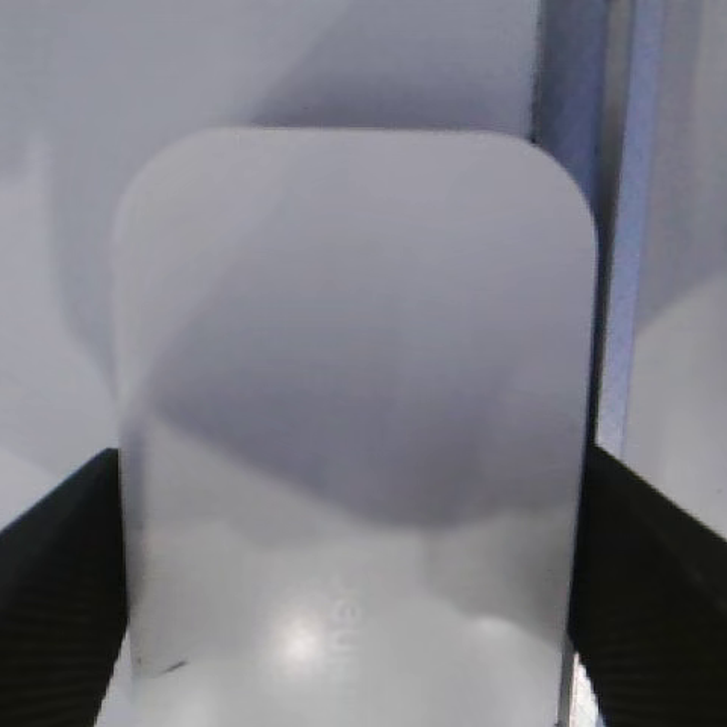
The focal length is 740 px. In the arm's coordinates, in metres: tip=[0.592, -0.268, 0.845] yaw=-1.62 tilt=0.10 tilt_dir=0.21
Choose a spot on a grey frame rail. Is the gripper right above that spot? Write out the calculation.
Grey frame rail: pixel (632, 227)
Where the gripper would land: (344, 491)
Offset right in the image ≈ 0.048 m
Offset up in the image ≈ 0.040 m
Image right, in the arm's axes = (cos(yaw), sin(yaw)) = (cos(-1.62), sin(-1.62)) = (-0.049, -0.999)
Image up, in the arm's axes = (-sin(yaw), cos(yaw)) = (0.999, -0.049)
Move = offset right * image right + offset up * image up = 0.048 * (-0.049, -0.999) + 0.040 * (0.999, -0.049) = (0.038, -0.050) m
Target = tip + move = (0.592, -0.268) + (0.038, -0.050) = (0.630, -0.318) m
Length of the move = sqrt(0.038^2 + (-0.050)^2) = 0.063 m
Lined up (within 0.02 m)? 0.063 >= 0.02, so no
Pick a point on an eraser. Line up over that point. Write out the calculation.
Eraser: pixel (349, 349)
Where the gripper would land: (344, 491)
Offset right in the image ≈ 0.001 m
Offset up in the image ≈ 0.030 m
Image right, in the arm's axes = (cos(yaw), sin(yaw)) = (cos(-1.62), sin(-1.62)) = (-0.049, -0.999)
Image up, in the arm's axes = (-sin(yaw), cos(yaw)) = (0.999, -0.049)
Move = offset right * image right + offset up * image up = 0.001 * (-0.049, -0.999) + 0.030 * (0.999, -0.049) = (0.030, -0.002) m
Target = tip + move = (0.592, -0.268) + (0.030, -0.002) = (0.622, -0.270) m
Length of the move = sqrt(0.030^2 + (-0.002)^2) = 0.030 m
Already lined up (within 0.02 m)? 0.030 >= 0.02, so no
